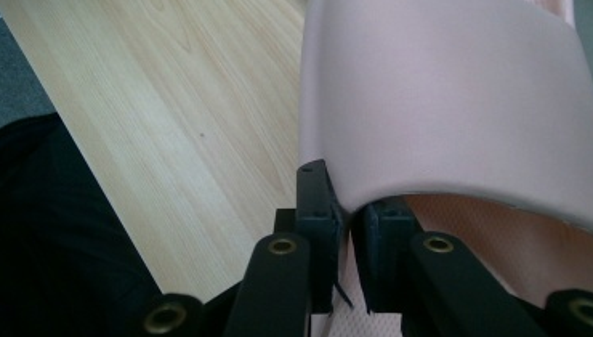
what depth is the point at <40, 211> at about 37.0 centimeters
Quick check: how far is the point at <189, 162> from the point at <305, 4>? about 16.0 centimeters
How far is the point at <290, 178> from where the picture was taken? about 26.6 centimeters
